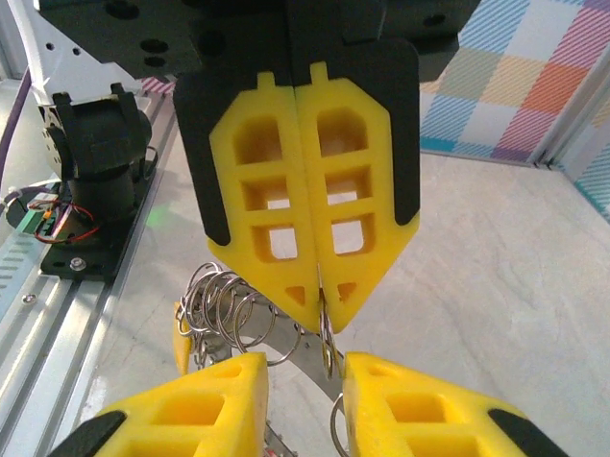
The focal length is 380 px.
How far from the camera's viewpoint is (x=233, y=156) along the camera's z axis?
86mm

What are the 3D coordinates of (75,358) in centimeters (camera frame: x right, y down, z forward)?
(-19.3, 10.9, 31.1)

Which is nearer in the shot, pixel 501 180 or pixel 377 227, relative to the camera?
pixel 377 227

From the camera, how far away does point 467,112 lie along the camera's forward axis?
72.8cm

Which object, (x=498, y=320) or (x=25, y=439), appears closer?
(x=25, y=439)

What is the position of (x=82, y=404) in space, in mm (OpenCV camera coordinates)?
(-173, 137, 287)

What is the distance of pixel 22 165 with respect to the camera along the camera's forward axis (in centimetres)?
46.9

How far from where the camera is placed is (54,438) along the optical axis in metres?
0.268

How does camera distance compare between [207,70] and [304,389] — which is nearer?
[207,70]

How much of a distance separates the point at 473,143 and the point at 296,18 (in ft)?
2.599

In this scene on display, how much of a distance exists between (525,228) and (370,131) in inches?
22.73

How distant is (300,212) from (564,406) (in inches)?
16.28

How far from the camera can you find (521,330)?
1.389 feet

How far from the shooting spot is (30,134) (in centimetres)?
51.5

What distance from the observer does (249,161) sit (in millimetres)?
92

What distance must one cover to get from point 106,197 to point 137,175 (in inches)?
3.50

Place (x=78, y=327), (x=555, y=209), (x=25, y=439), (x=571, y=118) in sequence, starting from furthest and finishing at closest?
(x=571, y=118) > (x=555, y=209) > (x=78, y=327) > (x=25, y=439)

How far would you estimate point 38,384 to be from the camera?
292 millimetres

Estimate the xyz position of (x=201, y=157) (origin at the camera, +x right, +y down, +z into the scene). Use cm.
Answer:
(-2.4, -1.6, 8.6)

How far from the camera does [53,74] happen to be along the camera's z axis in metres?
0.303

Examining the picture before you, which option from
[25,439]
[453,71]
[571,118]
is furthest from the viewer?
[571,118]

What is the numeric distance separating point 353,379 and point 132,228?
15.62 inches
